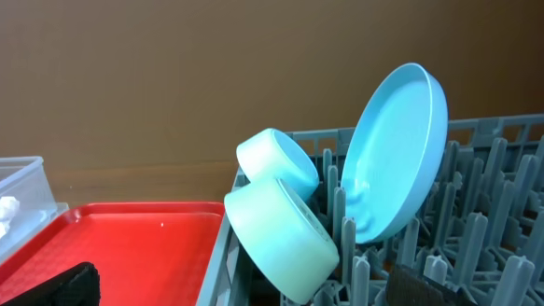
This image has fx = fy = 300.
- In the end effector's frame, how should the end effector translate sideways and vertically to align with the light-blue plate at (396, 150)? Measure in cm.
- 16.9 cm to the right; 5.1 cm down.
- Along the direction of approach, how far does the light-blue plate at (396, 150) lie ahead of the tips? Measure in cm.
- Approximately 24.1 cm.
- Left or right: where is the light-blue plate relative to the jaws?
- Right.
